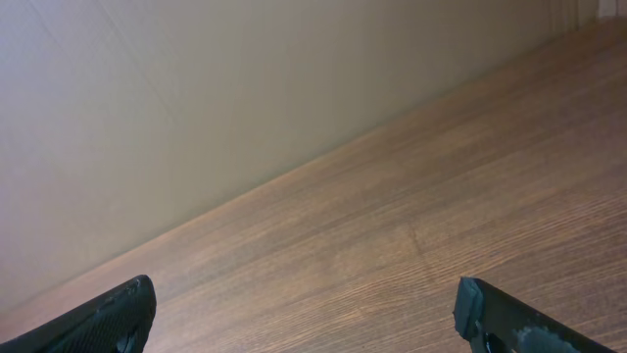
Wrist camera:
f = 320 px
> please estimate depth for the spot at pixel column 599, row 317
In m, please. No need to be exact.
0.21m
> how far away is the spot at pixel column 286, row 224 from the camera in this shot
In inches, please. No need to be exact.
19in
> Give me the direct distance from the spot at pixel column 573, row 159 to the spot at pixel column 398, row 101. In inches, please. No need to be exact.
13in
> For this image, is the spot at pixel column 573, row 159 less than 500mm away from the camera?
yep
